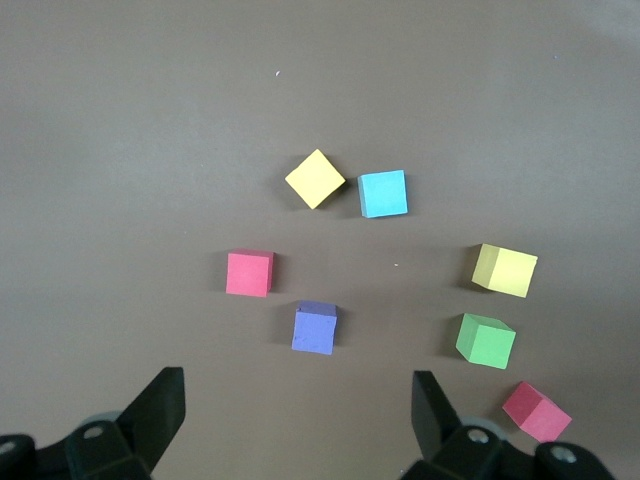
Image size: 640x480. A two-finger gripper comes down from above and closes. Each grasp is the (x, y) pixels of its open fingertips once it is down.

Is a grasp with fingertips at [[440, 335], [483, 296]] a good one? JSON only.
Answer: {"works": false, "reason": "slips"}

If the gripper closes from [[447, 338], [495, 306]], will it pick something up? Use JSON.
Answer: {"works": false, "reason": "slips"}

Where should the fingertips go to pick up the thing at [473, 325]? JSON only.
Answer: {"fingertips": [[461, 358], [504, 319]]}

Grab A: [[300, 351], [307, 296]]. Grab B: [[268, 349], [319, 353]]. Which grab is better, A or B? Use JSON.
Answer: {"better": "A", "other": "slips"}

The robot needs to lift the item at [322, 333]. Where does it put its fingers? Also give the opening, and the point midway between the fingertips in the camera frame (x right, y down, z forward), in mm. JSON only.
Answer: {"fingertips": [[288, 322], [339, 329]], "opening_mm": 79, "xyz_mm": [-14, 126, 600]}

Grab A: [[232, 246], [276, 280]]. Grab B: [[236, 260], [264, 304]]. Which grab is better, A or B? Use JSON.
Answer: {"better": "A", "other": "finger_hits_object"}

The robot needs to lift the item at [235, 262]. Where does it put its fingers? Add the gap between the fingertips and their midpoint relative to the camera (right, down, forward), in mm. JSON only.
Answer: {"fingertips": [[225, 268], [277, 273]], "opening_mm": 80, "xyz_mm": [-109, 41, 591]}

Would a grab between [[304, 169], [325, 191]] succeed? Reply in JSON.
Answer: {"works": false, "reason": "too_narrow"}

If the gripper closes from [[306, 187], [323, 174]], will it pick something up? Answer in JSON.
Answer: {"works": false, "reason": "too_narrow"}

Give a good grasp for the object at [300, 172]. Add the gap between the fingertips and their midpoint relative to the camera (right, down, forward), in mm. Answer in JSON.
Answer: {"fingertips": [[294, 199], [336, 162]], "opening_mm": 82, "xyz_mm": [-12, -94, 576]}

